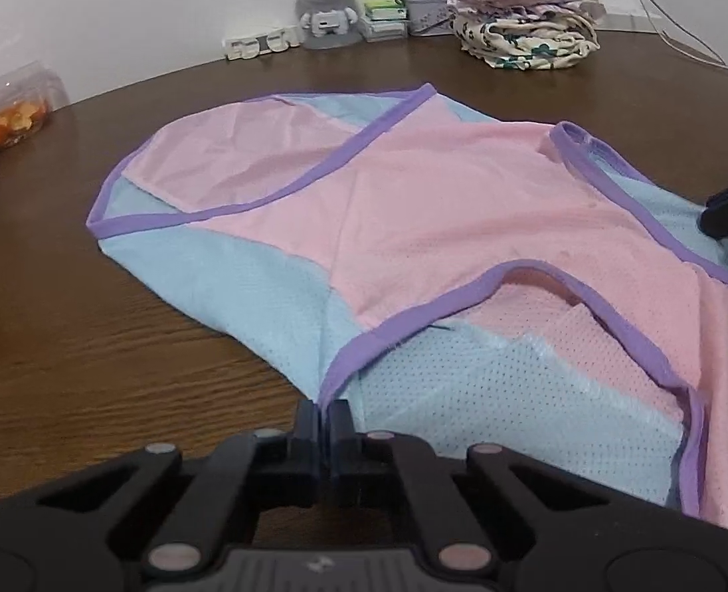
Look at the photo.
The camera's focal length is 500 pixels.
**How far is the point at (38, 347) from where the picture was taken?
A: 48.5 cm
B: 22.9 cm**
B

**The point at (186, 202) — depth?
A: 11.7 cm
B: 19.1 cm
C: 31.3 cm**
C

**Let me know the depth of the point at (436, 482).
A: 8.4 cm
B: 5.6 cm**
A

